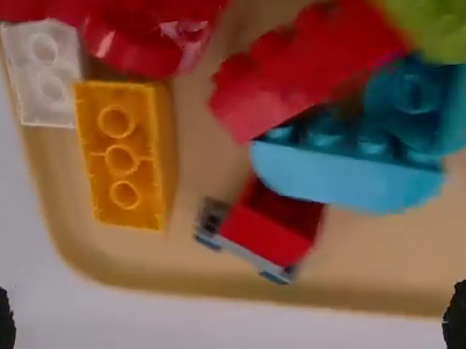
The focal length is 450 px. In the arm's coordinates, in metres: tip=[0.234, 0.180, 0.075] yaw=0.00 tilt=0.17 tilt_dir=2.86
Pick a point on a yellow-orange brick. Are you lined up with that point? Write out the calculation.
Yellow-orange brick: at (124, 154)
Spot straight below the gripper: (264, 162)
Gap right in the image: about -0.058 m
Gap up in the image: about -0.007 m
Image right, in the arm's axes = (cos(yaw), sin(yaw)) = (cos(0.00), sin(0.00)) = (1.000, 0.000)
Image up, in the arm's axes = (-sin(yaw), cos(yaw)) = (0.000, 1.000)
Move = gap right * image right + gap up * image up = -0.058 * (1.000, 0.000) + (-0.007) * (0.000, 1.000) = (-0.058, -0.007) m
Target = tip + move = (0.234, 0.180) + (-0.058, -0.007) = (0.176, 0.173) m
Distance to move = sqrt((-0.058)^2 + (-0.007)^2) = 0.058 m
Lined up (within 0.02 m)? 0.058 >= 0.02, so no
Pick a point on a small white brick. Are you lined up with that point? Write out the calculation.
Small white brick: at (38, 73)
Spot straight below the gripper: (264, 162)
Gap right in the image: about -0.095 m
Gap up in the image: about 0.024 m
Image right, in the arm's axes = (cos(yaw), sin(yaw)) = (cos(0.00), sin(0.00)) = (1.000, 0.000)
Image up, in the arm's axes = (-sin(yaw), cos(yaw)) = (0.000, 1.000)
Move = gap right * image right + gap up * image up = -0.095 * (1.000, 0.000) + 0.024 * (0.000, 1.000) = (-0.095, 0.024) m
Target = tip + move = (0.234, 0.180) + (-0.095, 0.024) = (0.139, 0.204) m
Distance to move = sqrt((-0.095)^2 + 0.024^2) = 0.098 m
Lined up (within 0.02 m)? 0.098 >= 0.02, so no
